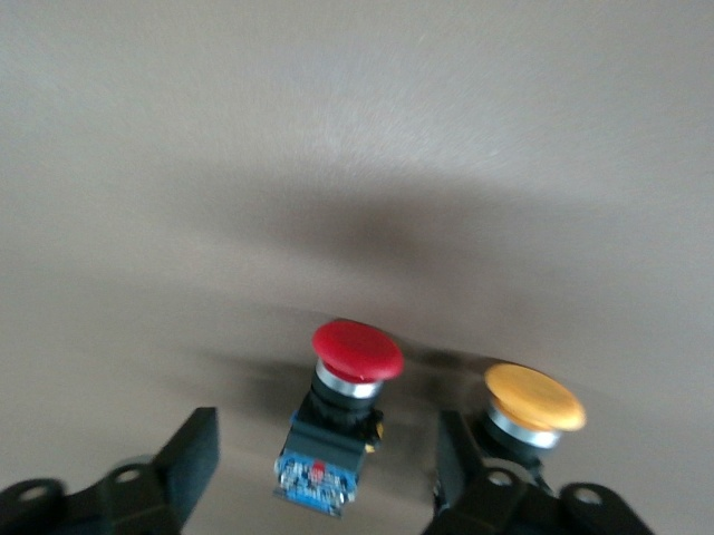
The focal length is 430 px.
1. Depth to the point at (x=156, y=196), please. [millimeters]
194 mm
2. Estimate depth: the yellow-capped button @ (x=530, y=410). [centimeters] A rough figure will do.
17 cm
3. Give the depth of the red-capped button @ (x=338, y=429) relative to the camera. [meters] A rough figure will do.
0.18 m
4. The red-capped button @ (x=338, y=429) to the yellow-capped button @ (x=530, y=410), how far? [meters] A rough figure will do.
0.08 m
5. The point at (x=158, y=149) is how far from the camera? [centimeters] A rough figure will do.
19 cm
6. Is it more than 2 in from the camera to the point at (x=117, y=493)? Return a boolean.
true
